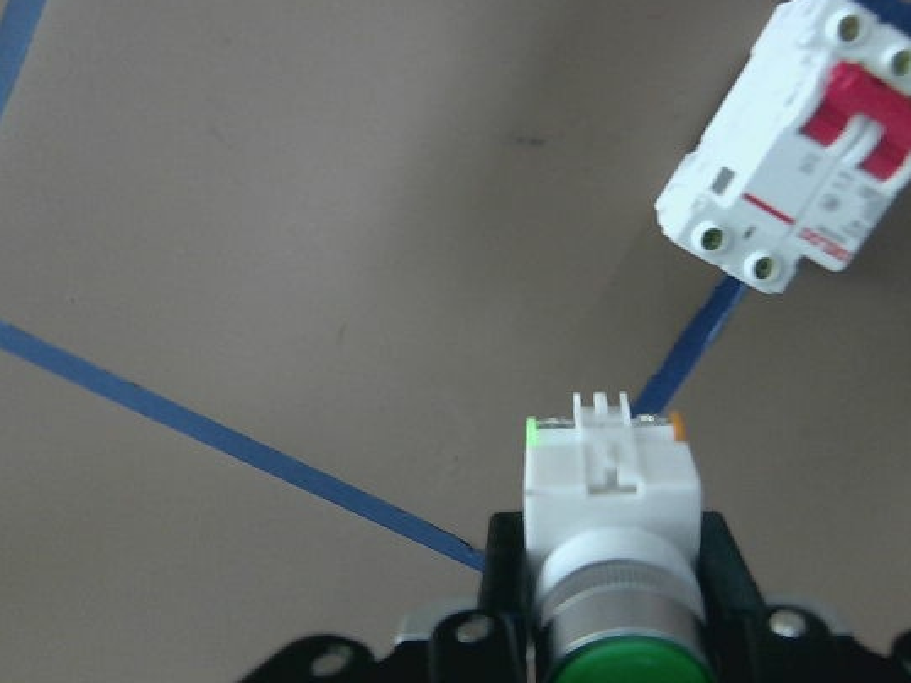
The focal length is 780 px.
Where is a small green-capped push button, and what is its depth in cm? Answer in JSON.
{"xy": [627, 658], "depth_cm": 11.1}
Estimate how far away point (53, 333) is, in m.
0.262
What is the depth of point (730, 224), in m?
0.208
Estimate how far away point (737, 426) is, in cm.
28.2
